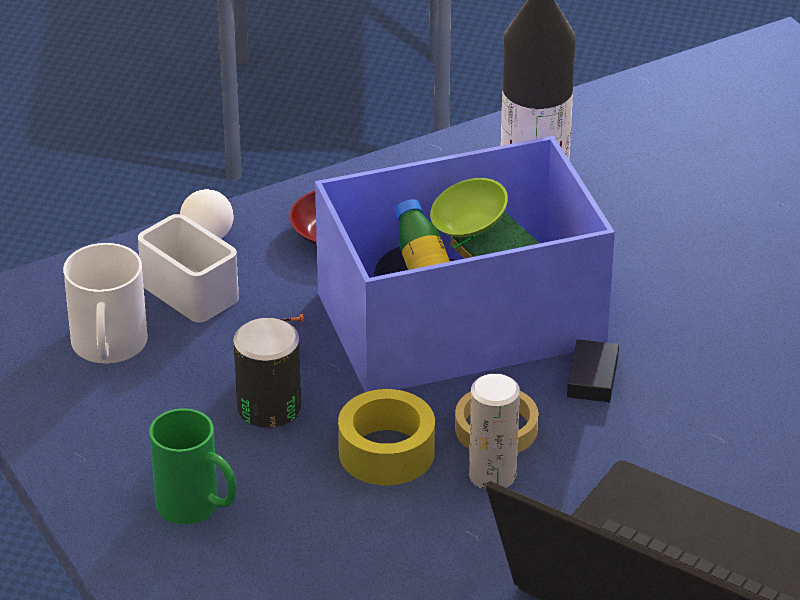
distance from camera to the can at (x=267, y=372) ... 2.88 metres.
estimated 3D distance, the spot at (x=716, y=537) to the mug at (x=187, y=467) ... 0.58 metres.
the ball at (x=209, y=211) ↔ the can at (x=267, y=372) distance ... 0.35 metres.
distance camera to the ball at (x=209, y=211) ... 3.16 metres.
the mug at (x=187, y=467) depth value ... 2.76 metres.
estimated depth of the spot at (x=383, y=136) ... 4.80 metres.
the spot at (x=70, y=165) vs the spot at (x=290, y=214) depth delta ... 1.53 metres.
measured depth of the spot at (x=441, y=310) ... 2.94 metres.
